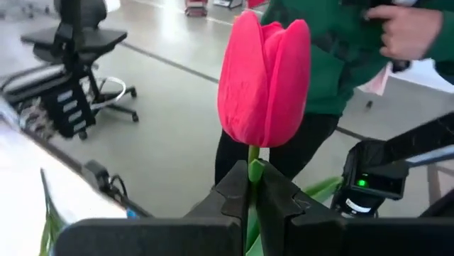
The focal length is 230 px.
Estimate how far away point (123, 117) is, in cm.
203.6
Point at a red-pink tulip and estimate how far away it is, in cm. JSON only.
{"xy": [264, 82], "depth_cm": 7.9}
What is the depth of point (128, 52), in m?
3.072
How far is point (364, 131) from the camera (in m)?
2.172
